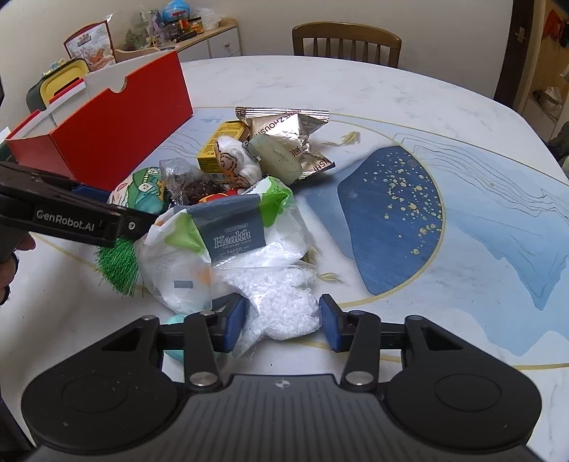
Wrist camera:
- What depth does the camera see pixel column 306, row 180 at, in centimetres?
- 23.8 centimetres.
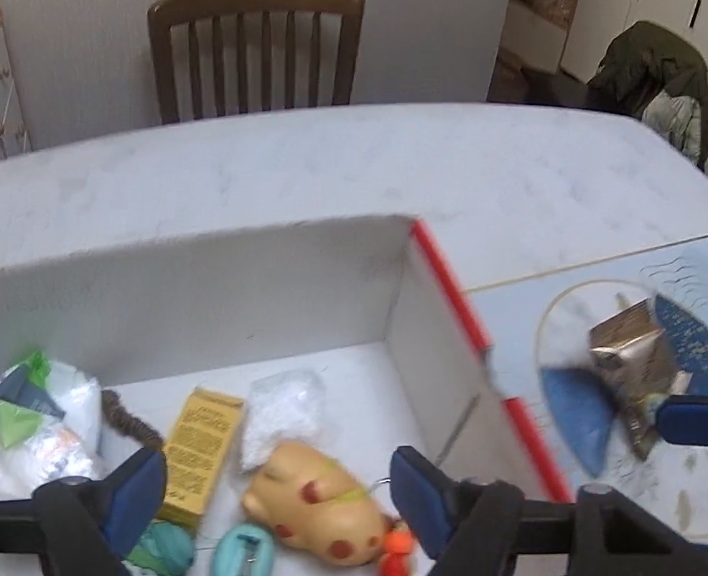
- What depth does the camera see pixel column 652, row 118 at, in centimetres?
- 133.6 centimetres.
